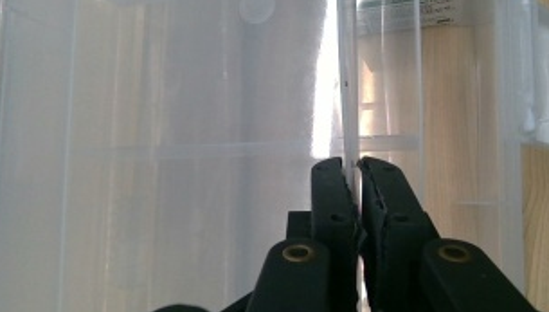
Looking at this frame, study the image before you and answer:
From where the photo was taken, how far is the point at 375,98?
0.903ft

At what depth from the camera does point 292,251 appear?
7.5 centimetres

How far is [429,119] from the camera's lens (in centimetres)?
25.8

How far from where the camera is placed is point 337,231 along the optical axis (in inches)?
3.14

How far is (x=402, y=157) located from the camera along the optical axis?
0.260 meters

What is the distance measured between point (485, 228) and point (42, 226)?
30.2cm

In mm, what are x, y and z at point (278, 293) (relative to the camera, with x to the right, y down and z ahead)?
(1, 22, 63)

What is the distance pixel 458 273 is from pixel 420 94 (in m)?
0.218

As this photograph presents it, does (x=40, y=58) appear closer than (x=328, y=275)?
No

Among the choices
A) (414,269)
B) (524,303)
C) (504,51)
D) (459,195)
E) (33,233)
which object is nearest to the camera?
(524,303)

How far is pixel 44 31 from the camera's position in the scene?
0.299m

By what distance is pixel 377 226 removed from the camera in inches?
3.31

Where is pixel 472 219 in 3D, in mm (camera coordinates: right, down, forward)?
(128, 41, 240)

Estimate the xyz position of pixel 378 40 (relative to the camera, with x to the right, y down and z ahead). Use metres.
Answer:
(0.075, -0.083, 0.277)

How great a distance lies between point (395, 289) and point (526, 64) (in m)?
0.129

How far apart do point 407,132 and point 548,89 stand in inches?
3.61

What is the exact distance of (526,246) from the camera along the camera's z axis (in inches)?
8.83

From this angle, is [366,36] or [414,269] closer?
[414,269]

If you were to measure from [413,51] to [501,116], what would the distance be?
126 mm

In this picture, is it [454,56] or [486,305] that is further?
[454,56]

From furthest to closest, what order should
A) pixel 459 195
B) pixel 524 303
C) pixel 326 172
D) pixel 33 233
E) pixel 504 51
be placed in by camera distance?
pixel 33 233 > pixel 459 195 > pixel 504 51 > pixel 326 172 > pixel 524 303

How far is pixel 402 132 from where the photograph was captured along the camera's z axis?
263mm

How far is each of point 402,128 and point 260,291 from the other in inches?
8.83
